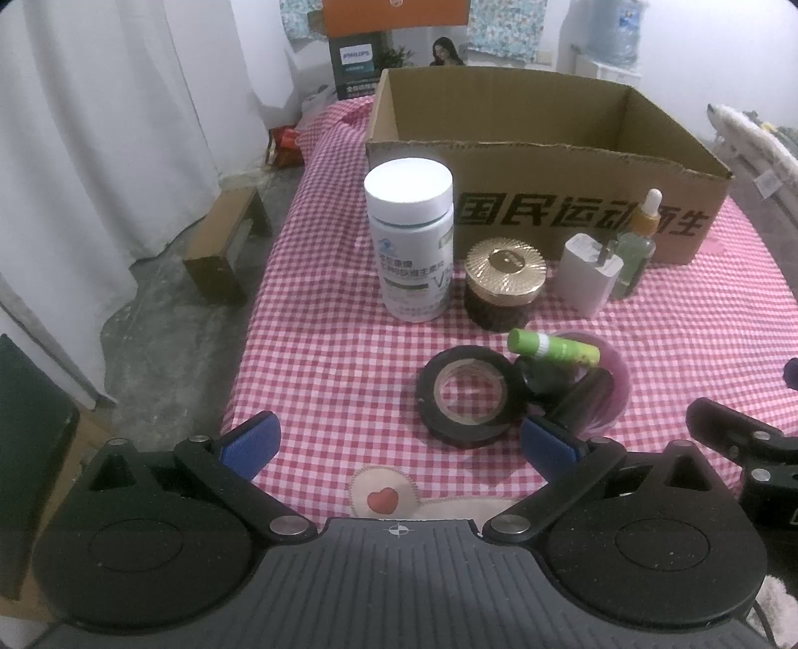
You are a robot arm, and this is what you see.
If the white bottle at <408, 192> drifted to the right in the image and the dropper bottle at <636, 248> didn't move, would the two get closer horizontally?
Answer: yes
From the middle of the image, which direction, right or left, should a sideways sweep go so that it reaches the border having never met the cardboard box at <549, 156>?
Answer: left
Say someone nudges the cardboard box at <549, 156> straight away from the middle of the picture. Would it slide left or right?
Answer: right
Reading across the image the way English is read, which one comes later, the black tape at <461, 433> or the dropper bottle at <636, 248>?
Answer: the dropper bottle
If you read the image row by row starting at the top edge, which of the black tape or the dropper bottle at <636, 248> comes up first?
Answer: the dropper bottle
